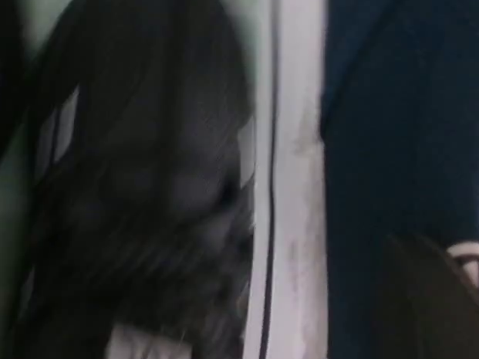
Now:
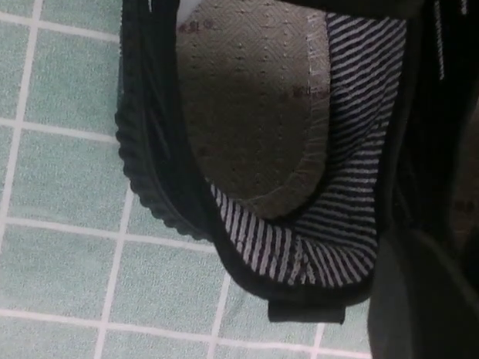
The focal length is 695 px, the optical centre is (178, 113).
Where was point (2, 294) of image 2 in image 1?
out of view
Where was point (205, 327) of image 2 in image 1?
out of view
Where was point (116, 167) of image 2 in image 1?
out of view
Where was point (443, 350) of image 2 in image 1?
on the gripper
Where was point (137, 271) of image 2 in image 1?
out of view
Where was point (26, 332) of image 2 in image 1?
out of view
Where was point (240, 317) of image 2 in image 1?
out of view
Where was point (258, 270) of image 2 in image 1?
out of view
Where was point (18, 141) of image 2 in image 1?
out of view
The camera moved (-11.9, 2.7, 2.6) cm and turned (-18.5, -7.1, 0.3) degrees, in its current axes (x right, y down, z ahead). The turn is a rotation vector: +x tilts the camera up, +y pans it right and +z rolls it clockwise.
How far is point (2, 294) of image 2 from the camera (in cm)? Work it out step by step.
Match in image 1: out of view, so can't triangulate
Depth by eye ≈ 28.7 cm
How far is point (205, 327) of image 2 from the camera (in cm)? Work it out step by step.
Match in image 1: out of view, so can't triangulate
Depth by eye ≈ 30.3 cm
